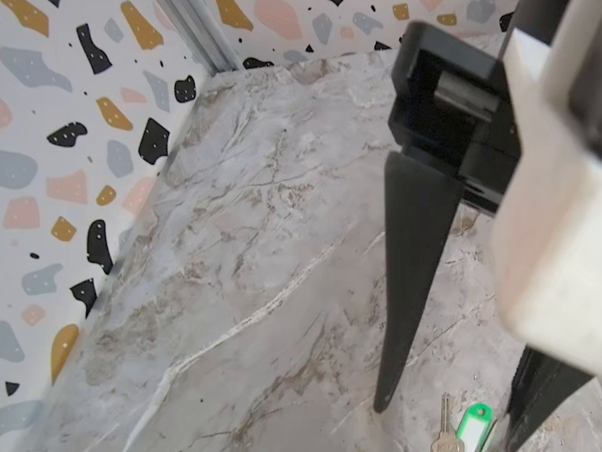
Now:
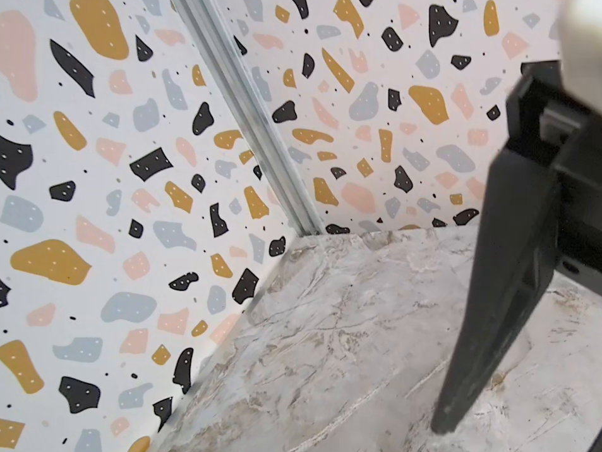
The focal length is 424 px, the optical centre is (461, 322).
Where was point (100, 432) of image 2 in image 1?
[9, 323]
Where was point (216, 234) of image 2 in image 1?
[96, 69]
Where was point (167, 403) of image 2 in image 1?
[88, 285]
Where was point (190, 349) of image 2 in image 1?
[100, 222]
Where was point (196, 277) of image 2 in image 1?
[83, 129]
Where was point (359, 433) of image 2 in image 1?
[318, 296]
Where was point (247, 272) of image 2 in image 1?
[152, 123]
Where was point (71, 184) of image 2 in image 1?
out of view
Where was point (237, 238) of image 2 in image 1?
[127, 76]
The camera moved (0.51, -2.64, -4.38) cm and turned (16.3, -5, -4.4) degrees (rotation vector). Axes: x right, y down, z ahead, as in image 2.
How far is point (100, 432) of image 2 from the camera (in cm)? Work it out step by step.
In image 1: (9, 323)
Lens distortion: small, but non-square pixels can throw off triangulation
Depth by eye ≈ 46.2 cm
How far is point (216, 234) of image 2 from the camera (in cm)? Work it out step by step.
In image 1: (96, 69)
Lens distortion: small, but non-square pixels can throw off triangulation
Depth by eye ≈ 60.8 cm
